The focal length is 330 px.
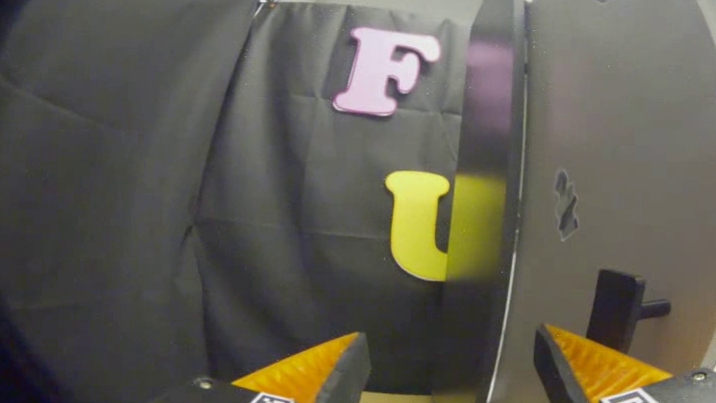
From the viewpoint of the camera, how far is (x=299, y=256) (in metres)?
0.846

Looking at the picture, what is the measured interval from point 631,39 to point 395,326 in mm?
875

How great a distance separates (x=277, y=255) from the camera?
0.840 metres

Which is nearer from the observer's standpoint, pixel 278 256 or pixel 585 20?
pixel 585 20

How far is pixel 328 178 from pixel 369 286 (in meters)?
0.341

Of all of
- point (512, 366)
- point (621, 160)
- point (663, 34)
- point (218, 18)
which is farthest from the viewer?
point (218, 18)

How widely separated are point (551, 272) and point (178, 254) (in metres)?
0.833

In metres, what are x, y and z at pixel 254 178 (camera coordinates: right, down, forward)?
(-0.289, -0.064, 0.857)

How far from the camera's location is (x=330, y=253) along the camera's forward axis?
84.8 cm

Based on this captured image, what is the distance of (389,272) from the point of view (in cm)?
83.4

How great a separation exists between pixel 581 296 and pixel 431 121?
75.3cm

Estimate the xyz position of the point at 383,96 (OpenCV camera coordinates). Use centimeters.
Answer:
(6.2, -34.0, 87.5)

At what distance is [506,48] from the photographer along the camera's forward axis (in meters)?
0.341

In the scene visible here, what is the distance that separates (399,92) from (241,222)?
60.5 cm

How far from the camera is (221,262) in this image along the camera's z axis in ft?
2.691

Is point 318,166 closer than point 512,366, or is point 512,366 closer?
point 512,366

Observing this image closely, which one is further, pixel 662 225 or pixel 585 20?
pixel 585 20

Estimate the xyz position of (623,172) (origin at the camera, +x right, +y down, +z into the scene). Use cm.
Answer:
(16.8, -1.8, 15.2)

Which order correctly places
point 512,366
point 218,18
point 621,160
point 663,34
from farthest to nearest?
point 218,18
point 512,366
point 621,160
point 663,34

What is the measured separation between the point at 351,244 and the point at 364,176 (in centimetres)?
20.5

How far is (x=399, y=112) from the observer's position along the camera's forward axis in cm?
86.7

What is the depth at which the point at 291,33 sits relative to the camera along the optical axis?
915 mm

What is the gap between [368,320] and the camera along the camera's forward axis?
83.3 cm
